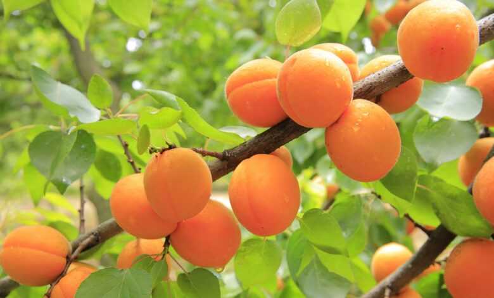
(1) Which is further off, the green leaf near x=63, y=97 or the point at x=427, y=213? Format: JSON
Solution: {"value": "point at x=427, y=213"}
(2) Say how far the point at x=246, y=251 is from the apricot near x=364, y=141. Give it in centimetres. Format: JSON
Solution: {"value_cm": 14.0}
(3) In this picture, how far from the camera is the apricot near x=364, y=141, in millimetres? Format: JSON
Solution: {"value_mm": 452}
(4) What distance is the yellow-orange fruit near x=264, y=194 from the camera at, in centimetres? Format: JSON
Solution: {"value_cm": 45.5}
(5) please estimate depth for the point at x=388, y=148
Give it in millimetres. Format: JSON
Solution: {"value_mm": 459}
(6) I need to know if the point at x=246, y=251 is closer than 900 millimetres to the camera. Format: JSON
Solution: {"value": true}
